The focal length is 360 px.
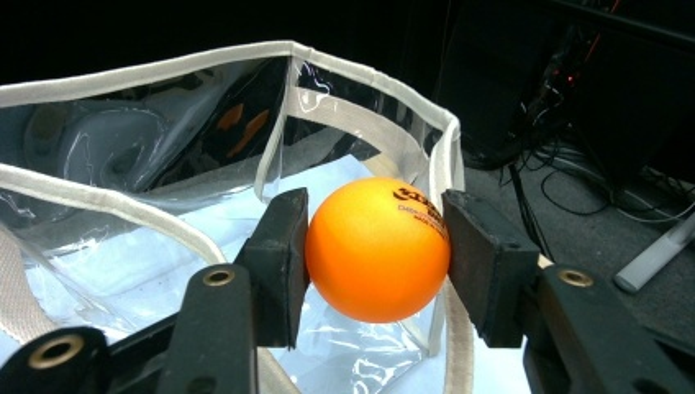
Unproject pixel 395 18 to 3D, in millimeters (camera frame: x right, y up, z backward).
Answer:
(167, 604, -1209)

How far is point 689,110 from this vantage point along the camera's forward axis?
1.075 metres

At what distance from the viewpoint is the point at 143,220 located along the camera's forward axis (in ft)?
0.484

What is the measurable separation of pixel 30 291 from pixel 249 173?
19.9cm

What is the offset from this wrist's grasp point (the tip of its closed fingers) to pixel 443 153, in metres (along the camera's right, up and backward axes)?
(0.035, 0.026, -0.048)

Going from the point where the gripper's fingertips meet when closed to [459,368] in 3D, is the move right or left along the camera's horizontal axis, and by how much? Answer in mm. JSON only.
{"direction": "right", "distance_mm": 31}

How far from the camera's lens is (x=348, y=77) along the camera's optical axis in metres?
0.280

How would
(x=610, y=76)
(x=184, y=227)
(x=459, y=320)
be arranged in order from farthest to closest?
1. (x=610, y=76)
2. (x=184, y=227)
3. (x=459, y=320)

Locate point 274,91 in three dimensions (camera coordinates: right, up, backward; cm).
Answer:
(-6.1, 8.9, -30.2)

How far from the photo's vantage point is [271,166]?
0.341 metres

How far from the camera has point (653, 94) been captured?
3.954 ft

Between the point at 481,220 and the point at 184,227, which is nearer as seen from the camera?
the point at 481,220

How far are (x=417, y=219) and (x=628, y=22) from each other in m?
0.984

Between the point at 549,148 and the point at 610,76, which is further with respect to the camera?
the point at 549,148

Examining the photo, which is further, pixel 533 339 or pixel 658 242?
pixel 658 242

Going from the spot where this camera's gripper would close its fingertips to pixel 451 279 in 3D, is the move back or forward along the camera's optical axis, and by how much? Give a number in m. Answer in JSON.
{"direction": "back", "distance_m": 0.020}

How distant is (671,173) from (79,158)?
1984mm

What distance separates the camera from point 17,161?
0.621ft

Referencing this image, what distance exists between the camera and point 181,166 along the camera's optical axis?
0.928ft

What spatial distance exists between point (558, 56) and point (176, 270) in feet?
5.577

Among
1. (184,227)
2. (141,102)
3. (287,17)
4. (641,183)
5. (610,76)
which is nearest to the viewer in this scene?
(184,227)

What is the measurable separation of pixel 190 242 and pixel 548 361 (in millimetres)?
126

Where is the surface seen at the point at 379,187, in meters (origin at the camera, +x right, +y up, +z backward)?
(0.009, 0.002, -0.093)

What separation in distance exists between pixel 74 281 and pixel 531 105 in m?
1.735

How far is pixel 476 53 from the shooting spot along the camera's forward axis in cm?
131.5

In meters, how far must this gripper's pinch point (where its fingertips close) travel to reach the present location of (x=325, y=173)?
0.356

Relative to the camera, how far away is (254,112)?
0.301m
